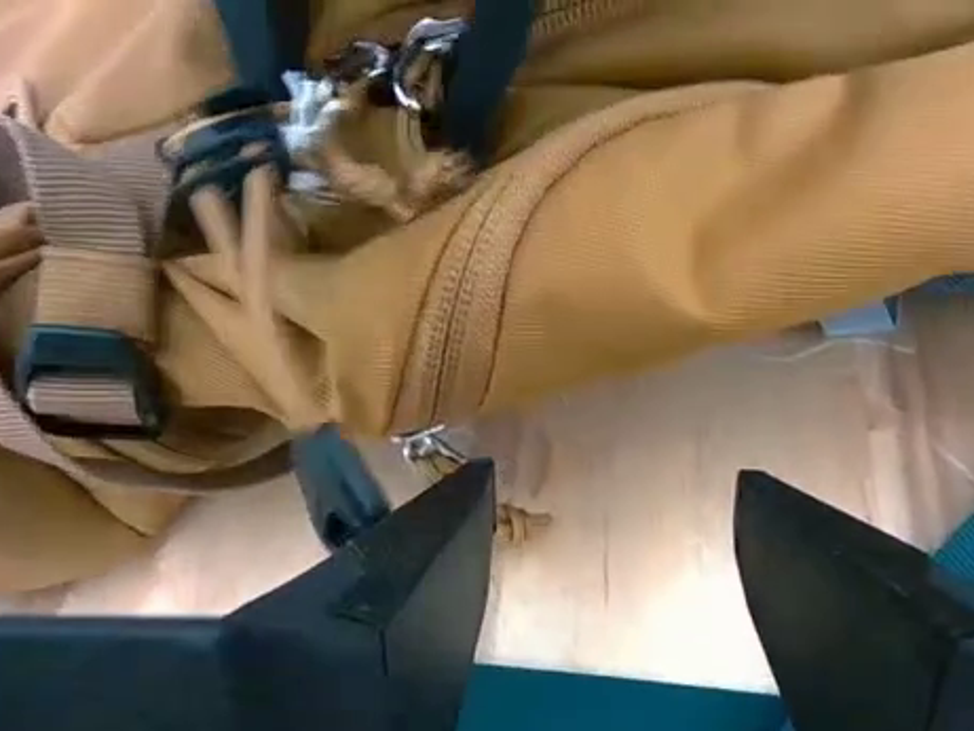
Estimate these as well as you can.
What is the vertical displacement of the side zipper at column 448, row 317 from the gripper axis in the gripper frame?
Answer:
up: 2.8 centimeters
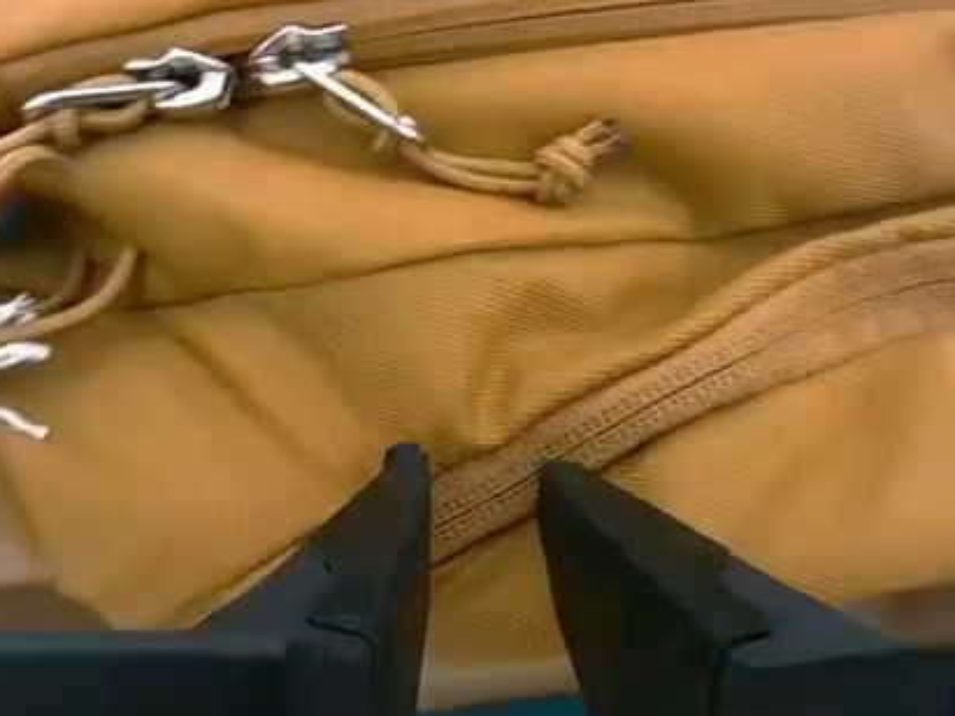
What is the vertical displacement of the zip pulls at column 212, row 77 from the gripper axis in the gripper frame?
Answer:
up: 5.8 centimeters
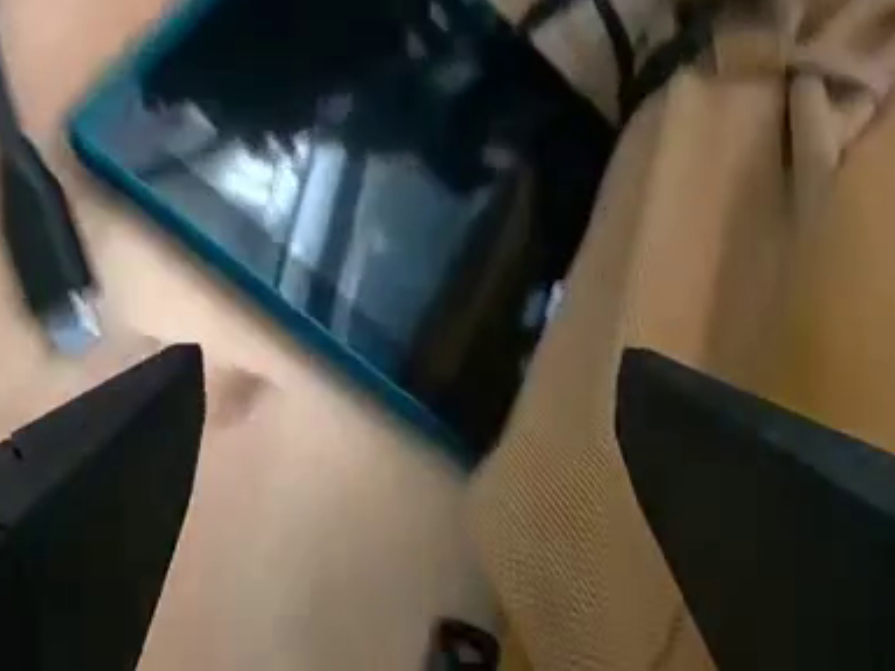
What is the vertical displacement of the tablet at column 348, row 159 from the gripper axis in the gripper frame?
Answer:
up: 1.4 centimeters
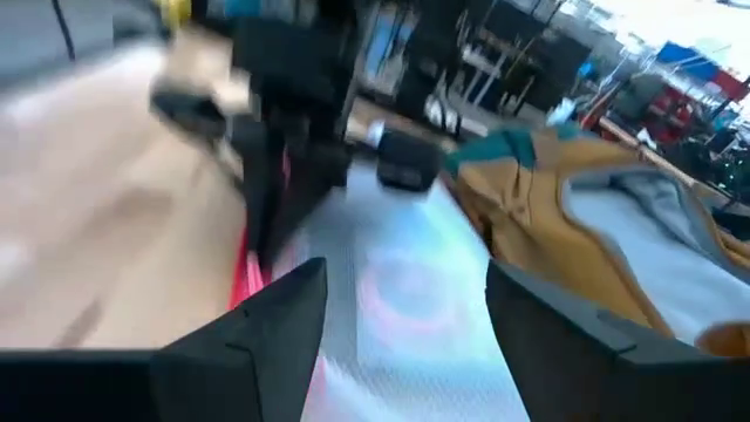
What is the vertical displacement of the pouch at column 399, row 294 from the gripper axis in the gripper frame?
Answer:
down: 9.3 centimeters
